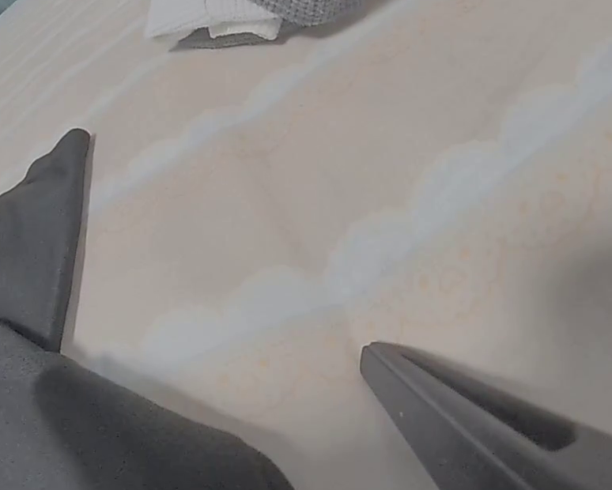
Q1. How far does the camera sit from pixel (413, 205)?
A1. About 11.1 centimeters from the camera.

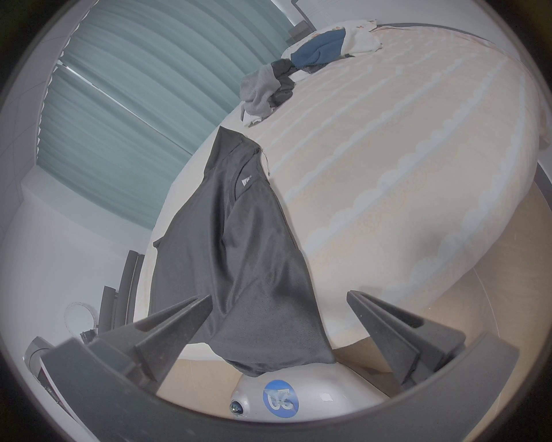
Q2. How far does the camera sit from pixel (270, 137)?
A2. About 30.5 centimeters from the camera.

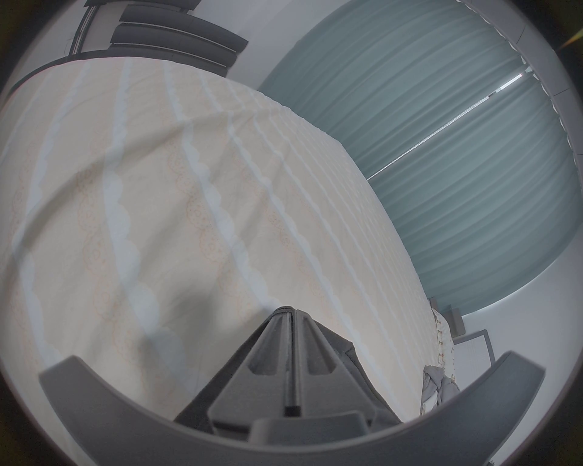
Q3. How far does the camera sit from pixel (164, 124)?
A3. About 11.8 centimeters from the camera.

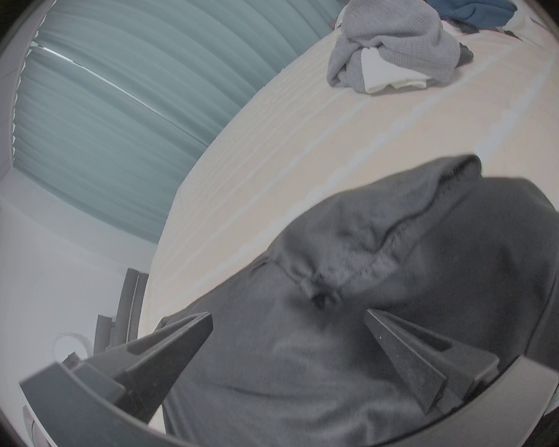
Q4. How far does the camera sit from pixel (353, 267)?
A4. About 10.7 centimeters from the camera.

